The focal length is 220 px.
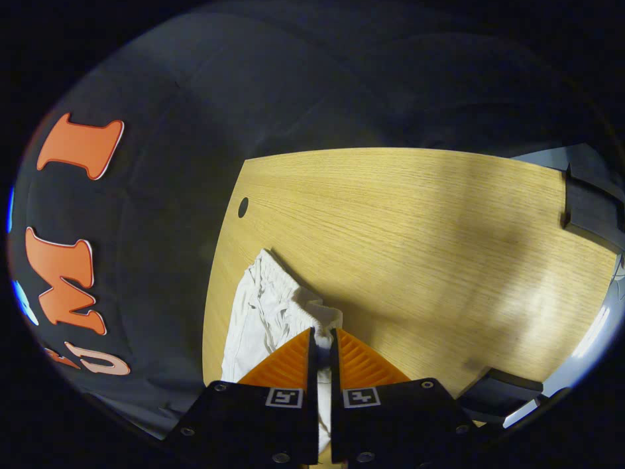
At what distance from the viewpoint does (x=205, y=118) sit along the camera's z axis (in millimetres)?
380

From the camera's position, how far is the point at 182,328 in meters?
0.510

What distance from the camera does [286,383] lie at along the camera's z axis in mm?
73

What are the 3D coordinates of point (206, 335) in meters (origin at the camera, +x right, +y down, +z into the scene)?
(-0.342, 0.362, 0.543)

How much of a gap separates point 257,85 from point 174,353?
97.5 cm

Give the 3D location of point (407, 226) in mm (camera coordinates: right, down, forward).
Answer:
(89, -9, 183)

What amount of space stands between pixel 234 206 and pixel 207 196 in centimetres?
7.7

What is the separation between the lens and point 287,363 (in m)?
0.092

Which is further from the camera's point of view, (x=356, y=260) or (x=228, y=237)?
(x=228, y=237)

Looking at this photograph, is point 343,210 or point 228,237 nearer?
point 343,210

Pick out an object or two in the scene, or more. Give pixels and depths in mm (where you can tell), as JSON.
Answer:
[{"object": "dark block", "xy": [593, 209]}, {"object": "trousers", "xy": [266, 308], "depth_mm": 292}]

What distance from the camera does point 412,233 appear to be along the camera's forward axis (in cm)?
17.8

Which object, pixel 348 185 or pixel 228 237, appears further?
pixel 228 237

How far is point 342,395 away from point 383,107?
2.311ft

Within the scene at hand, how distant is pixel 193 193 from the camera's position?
17.68 inches

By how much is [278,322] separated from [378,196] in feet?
0.743

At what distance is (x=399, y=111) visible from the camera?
1.702 ft

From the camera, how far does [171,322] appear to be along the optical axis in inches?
18.82
